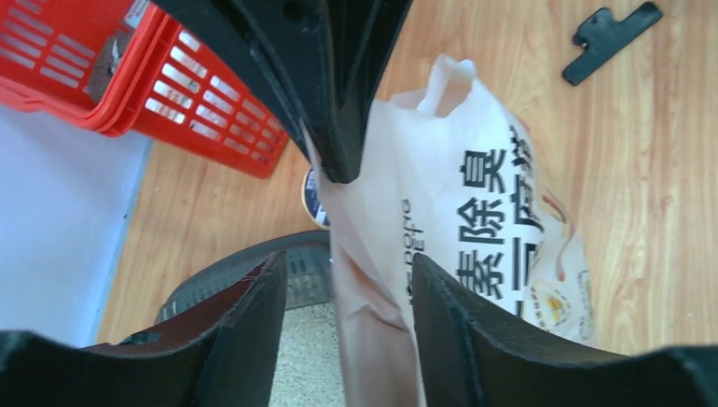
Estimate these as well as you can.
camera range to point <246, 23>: 10cm
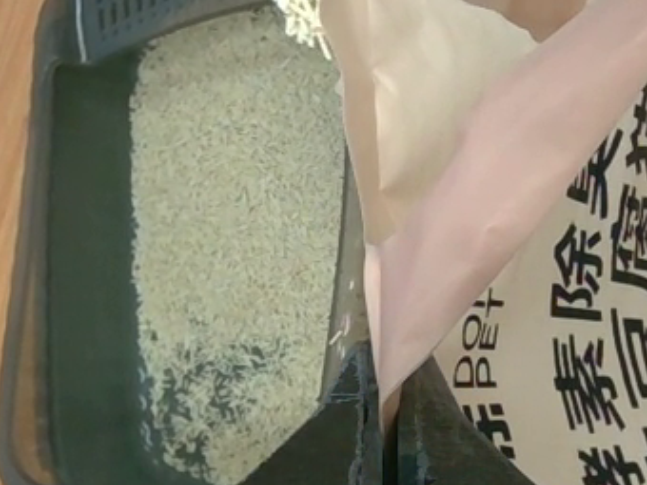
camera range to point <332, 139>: 48cm
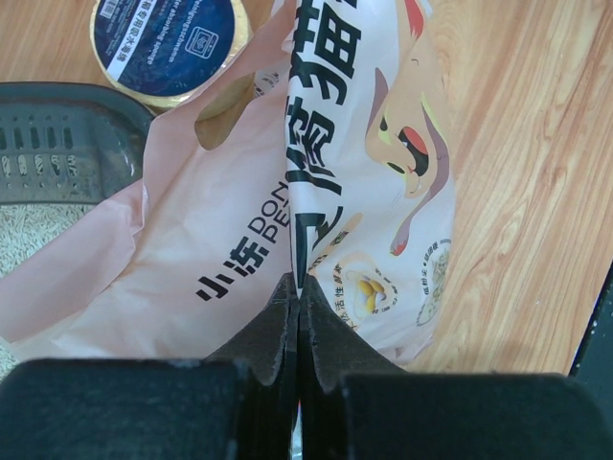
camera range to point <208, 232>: 16cm
